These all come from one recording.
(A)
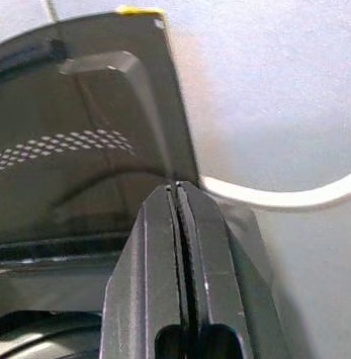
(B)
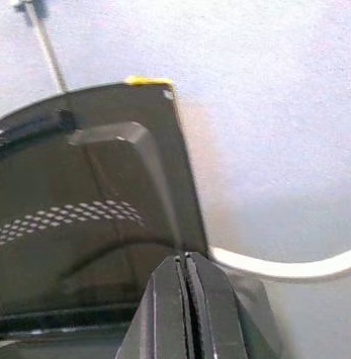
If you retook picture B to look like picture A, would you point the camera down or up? Down.
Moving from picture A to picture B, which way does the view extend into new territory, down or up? Up.
